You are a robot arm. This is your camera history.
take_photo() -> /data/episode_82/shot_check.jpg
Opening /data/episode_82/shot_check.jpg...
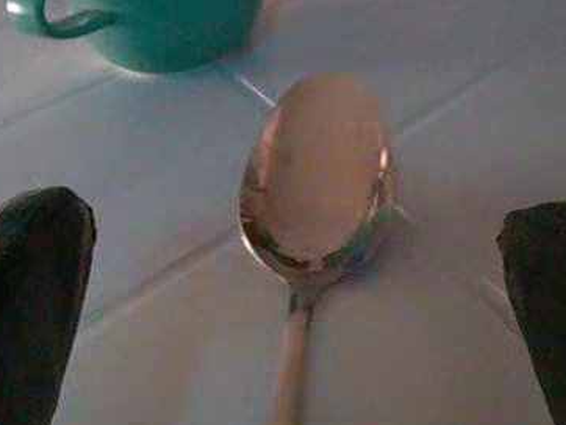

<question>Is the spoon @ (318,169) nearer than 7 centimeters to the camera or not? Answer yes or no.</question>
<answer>no</answer>
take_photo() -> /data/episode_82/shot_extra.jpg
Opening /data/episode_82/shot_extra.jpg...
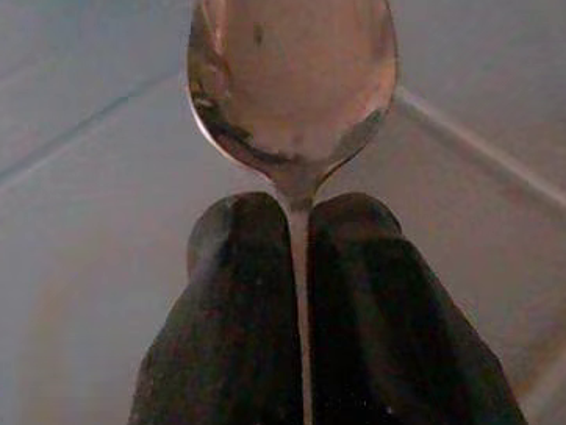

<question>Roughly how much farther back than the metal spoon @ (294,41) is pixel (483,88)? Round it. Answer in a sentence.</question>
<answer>It's 3 centimeters farther away.</answer>
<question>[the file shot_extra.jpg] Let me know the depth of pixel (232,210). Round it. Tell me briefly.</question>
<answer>Somewhere near 9 centimeters.</answer>
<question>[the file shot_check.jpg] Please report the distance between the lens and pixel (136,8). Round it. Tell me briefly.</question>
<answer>About 21 centimeters from the camera.</answer>
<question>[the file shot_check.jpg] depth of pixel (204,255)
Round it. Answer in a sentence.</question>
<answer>I'd say 17 centimeters.</answer>
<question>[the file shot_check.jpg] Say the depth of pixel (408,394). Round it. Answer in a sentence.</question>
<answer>I'd say 13 centimeters.</answer>
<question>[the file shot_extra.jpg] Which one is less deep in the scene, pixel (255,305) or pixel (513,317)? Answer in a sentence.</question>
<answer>Pixel (255,305) is closer.</answer>
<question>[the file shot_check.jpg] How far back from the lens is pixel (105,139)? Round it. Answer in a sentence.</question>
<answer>Pixel (105,139) sits about 21 centimeters away.</answer>
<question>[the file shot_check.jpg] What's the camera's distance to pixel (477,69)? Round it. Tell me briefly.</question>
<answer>Roughly 23 centimeters from the viewpoint.</answer>
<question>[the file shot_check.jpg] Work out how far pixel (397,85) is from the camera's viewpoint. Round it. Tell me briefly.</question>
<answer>Approximately 22 centimeters.</answer>
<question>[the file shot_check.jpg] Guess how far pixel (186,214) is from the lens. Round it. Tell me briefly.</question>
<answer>Around 18 centimeters.</answer>
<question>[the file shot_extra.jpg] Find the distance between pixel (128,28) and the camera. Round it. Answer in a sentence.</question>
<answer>That's 18 centimeters.</answer>
